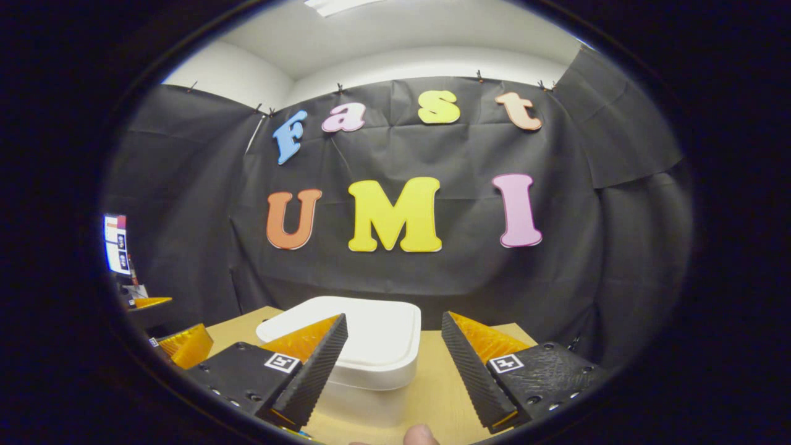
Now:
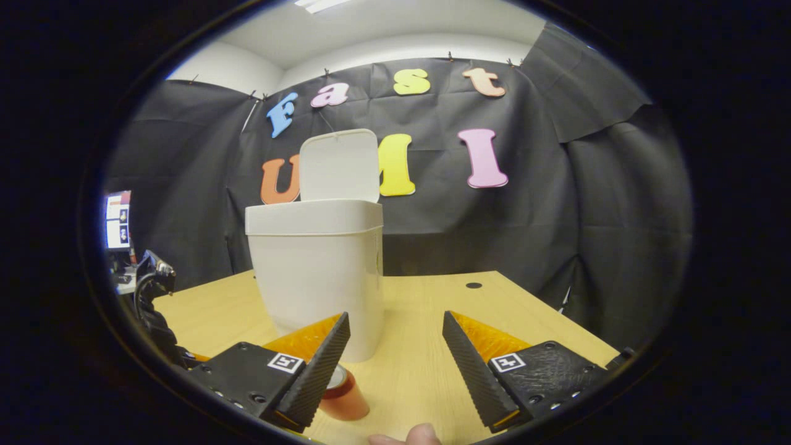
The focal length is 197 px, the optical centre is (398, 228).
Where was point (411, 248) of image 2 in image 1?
[434, 307]
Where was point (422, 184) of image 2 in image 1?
[450, 240]
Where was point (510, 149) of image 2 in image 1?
[545, 198]
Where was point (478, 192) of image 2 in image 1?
[510, 251]
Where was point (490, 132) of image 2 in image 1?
[528, 179]
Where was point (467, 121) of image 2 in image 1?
[501, 162]
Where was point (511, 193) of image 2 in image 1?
[542, 248]
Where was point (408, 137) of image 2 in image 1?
[436, 182]
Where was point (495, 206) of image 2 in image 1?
[524, 264]
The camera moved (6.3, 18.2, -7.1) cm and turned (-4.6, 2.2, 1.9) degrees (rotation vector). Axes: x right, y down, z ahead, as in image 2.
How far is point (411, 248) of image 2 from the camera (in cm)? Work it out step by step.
Match in image 1: (434, 307)
Lens distortion: too large to triangulate
Estimated depth ≈ 76.6 cm
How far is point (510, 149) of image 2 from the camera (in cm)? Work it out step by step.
Match in image 1: (545, 198)
Lens distortion: too large to triangulate
Estimated depth ≈ 65.8 cm
